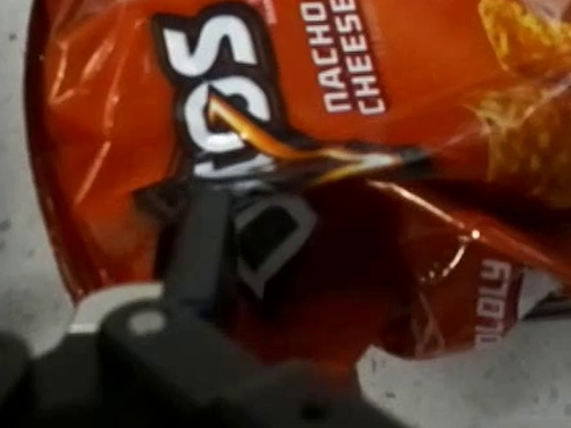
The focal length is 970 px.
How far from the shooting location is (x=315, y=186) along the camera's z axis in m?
0.175

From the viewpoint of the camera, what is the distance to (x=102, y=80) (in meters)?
0.184

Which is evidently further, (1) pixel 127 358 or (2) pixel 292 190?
(2) pixel 292 190

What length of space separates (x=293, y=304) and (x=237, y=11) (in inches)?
2.27

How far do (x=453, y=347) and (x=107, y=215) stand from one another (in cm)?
7.3

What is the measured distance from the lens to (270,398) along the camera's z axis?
0.094 metres

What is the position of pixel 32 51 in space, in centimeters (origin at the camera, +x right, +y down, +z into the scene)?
(-5.0, -3.2, 18.9)

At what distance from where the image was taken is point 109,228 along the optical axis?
0.177 metres

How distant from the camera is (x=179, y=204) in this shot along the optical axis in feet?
0.568

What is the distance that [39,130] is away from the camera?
18.5cm

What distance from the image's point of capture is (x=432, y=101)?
0.595 ft

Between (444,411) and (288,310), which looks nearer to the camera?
(288,310)

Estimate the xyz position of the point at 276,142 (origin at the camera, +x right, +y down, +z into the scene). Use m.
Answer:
(-0.002, -0.014, 0.182)

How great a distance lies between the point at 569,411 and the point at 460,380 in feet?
0.096

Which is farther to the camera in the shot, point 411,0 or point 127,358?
point 411,0

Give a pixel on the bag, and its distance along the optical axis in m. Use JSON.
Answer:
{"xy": [386, 96], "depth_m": 0.184}

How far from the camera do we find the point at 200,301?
12.3cm

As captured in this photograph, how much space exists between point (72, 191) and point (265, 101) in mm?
40
